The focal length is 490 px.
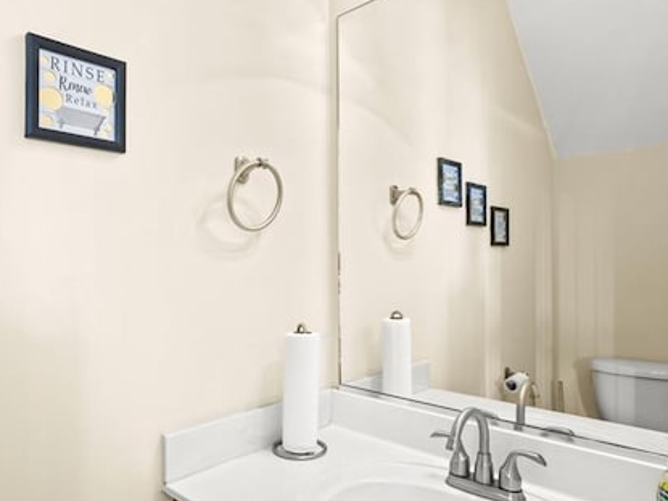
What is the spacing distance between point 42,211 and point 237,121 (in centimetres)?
52

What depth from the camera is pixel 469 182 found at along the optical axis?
127cm

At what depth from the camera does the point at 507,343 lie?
119 centimetres

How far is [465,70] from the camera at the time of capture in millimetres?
1289

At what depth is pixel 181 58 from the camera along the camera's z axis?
1090mm

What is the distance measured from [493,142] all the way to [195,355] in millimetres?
862

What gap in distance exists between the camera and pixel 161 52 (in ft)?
3.46

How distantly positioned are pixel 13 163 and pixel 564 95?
111 cm

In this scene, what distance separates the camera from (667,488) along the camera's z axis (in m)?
0.84

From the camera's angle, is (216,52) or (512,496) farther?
(216,52)

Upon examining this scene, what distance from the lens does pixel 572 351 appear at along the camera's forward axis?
43.2 inches

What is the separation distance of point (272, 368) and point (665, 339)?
0.85 m

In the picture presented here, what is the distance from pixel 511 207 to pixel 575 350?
1.13ft

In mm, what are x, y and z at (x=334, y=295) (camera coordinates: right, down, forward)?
(-5, 136, 1463)

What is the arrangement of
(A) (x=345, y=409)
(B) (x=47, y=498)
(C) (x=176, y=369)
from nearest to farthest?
(B) (x=47, y=498) → (C) (x=176, y=369) → (A) (x=345, y=409)

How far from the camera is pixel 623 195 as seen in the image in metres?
1.04

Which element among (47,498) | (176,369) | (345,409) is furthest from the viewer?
(345,409)

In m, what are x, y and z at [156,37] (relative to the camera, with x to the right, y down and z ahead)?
(-0.39, -0.46, 1.05)

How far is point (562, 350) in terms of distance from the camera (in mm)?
1110

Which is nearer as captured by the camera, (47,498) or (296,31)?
(47,498)

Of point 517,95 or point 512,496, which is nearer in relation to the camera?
point 512,496

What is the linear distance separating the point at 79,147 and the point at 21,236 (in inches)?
7.9

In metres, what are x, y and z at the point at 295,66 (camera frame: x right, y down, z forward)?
(-0.11, -0.50, 1.38)
